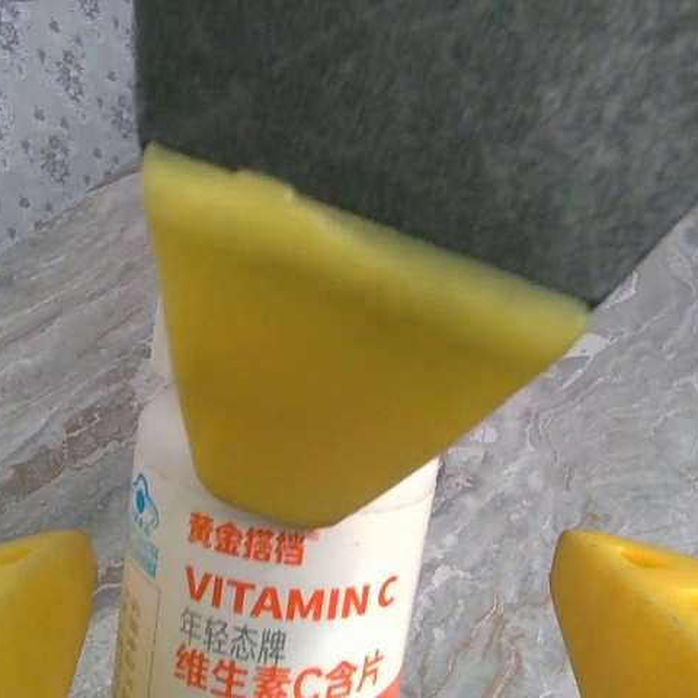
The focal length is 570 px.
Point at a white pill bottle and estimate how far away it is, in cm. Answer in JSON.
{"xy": [243, 607], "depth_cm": 6.5}
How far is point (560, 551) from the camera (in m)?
0.092
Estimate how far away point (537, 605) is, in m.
0.261
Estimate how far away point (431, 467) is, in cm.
7.4
